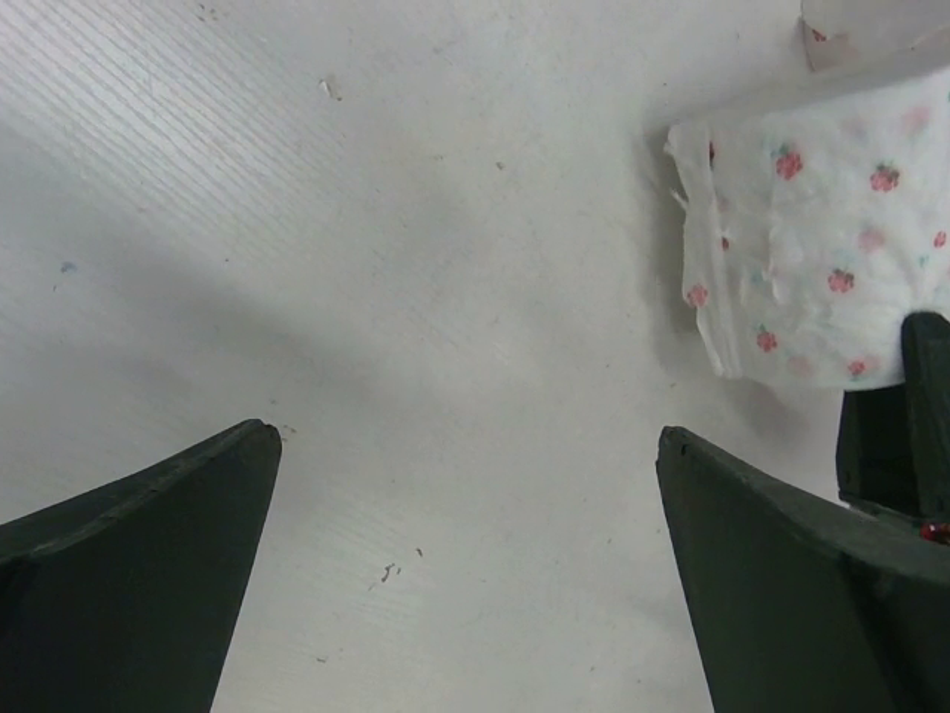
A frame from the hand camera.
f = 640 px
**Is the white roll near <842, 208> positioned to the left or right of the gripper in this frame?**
right

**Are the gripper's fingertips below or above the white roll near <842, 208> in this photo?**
below

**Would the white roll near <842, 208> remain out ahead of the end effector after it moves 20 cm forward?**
no

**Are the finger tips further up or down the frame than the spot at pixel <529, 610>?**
up

